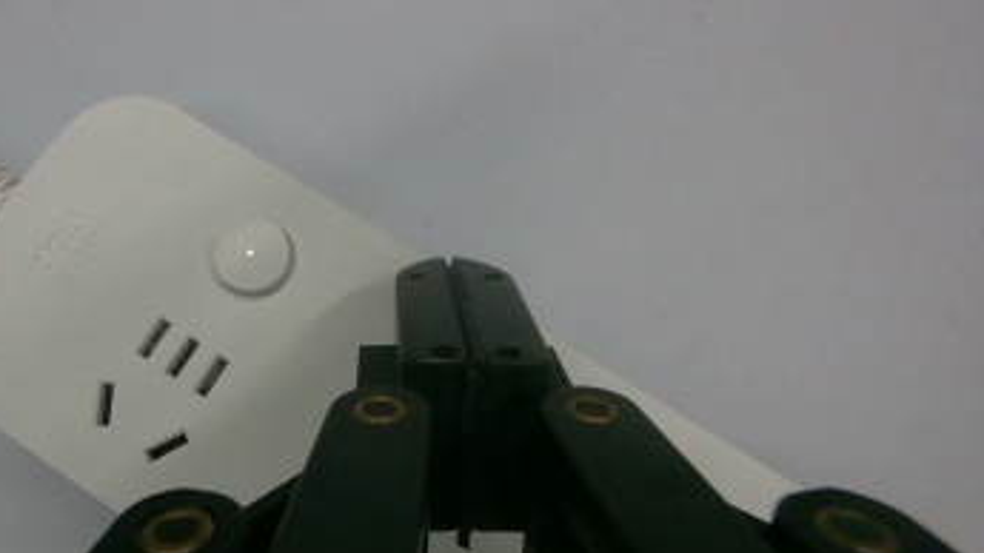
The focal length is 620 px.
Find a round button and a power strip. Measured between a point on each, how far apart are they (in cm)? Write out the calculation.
Round button: at (249, 257), depth ≈ 11.3 cm
Power strip: at (84, 329), depth ≈ 11.2 cm
Difference across the image ≈ 3.3 cm
Depth difference = 11.3 - 11.2 = 0.1 cm
Straight-line distance = √(difference across the image² + depth difference²) = √(3.3² + 0.1²) = 3.3 cm
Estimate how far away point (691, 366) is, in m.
0.14
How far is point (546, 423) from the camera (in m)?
0.08
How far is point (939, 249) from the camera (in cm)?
14.5
